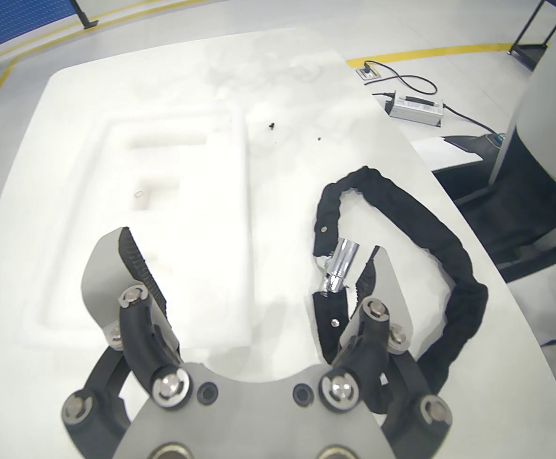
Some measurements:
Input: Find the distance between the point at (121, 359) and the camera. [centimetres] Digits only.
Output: 7.5
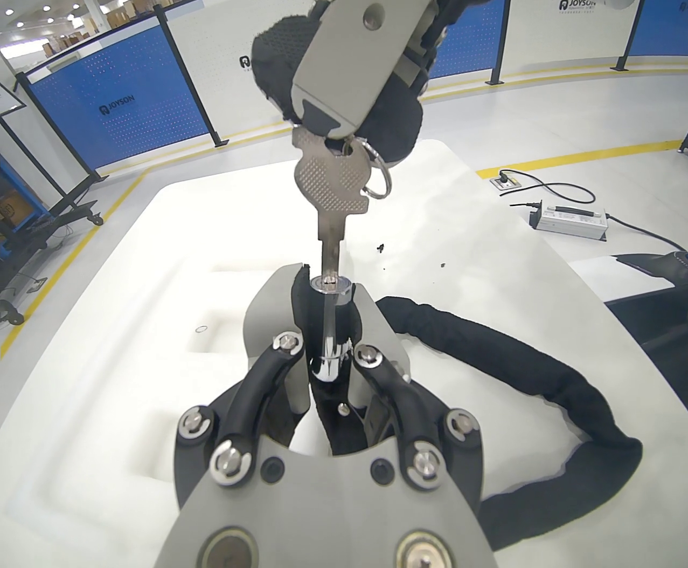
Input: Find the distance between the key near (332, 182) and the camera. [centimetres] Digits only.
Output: 9.1
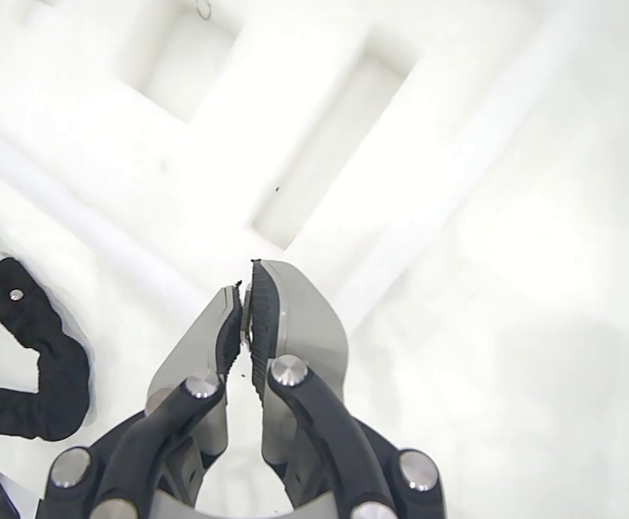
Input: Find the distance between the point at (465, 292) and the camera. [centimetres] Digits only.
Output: 19.7
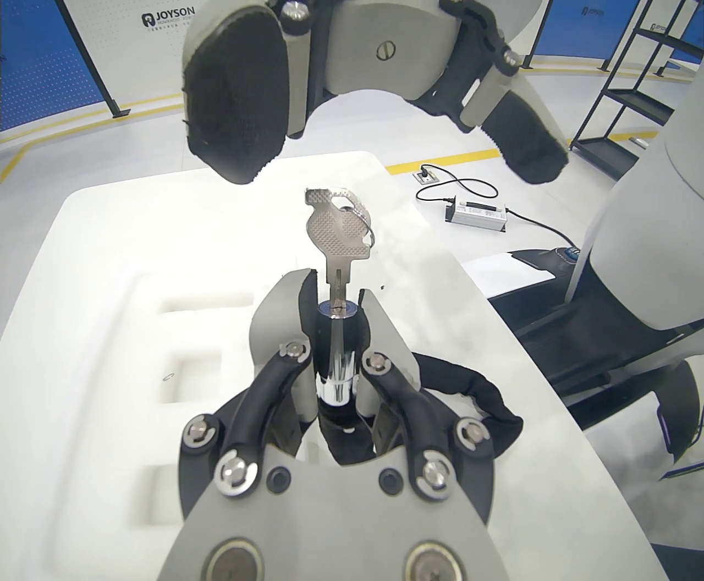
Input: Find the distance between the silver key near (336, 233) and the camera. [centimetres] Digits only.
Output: 10.2
